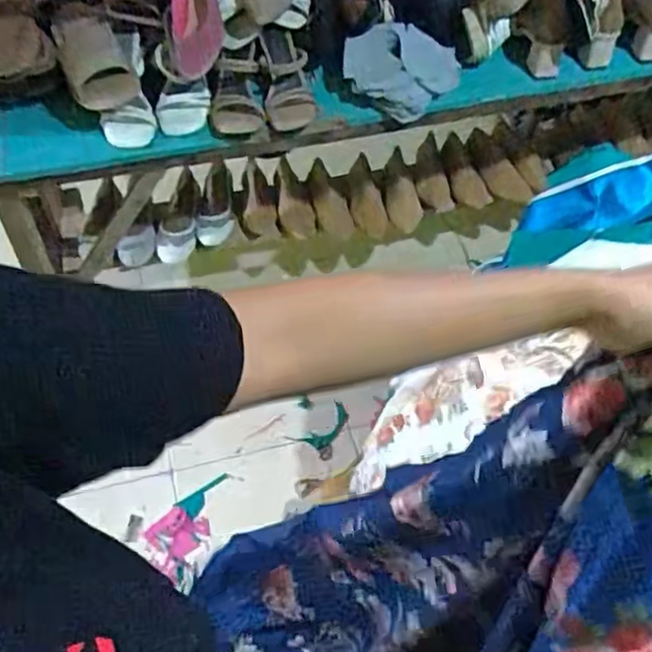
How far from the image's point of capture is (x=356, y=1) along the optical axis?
3.785ft

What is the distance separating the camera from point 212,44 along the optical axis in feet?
3.516

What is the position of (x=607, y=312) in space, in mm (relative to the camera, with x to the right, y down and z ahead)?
(175, -8, 420)

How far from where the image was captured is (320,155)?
4.987 ft

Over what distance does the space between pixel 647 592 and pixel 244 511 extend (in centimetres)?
100.2

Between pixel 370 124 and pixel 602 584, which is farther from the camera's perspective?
pixel 370 124

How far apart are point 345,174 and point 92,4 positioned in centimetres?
66.0

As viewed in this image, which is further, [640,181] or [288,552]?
[288,552]

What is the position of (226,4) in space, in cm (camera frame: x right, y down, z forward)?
(-16.3, -52.4, 112.1)

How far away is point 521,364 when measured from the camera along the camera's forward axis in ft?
2.833

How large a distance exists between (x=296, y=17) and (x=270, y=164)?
1.354 ft

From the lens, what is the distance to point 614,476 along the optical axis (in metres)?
0.493

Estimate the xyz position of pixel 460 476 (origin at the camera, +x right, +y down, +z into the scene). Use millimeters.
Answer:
(127, 143, 625)

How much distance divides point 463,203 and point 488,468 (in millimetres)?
1066

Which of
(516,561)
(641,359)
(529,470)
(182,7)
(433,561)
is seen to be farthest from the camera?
(182,7)

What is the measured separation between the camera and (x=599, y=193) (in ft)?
2.856

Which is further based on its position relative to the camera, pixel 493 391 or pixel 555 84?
pixel 555 84

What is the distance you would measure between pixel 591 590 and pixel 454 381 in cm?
46.8

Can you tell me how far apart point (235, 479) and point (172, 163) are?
0.692m

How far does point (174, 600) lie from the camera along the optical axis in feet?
3.999

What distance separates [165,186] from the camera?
4.693 ft

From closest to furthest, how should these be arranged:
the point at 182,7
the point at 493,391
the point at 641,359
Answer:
the point at 641,359 → the point at 493,391 → the point at 182,7

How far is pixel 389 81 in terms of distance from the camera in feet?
3.683
